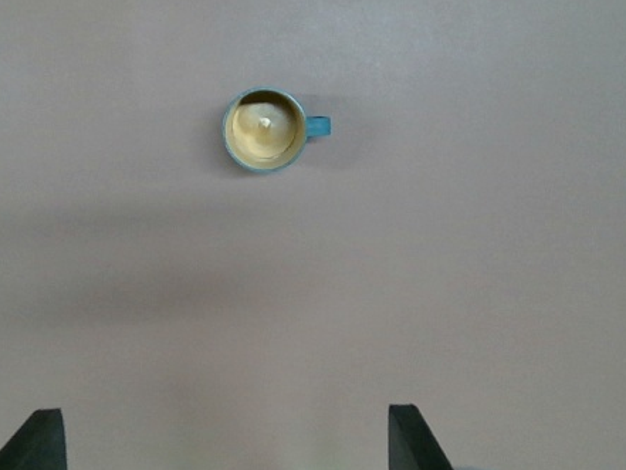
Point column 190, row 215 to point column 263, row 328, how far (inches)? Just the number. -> 6.4
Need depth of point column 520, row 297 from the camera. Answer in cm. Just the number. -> 67.7
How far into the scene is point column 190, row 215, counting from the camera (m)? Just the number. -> 0.625
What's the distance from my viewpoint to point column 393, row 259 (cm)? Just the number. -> 65.5
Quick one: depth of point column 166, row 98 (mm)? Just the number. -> 594
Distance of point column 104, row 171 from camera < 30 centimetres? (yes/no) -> no
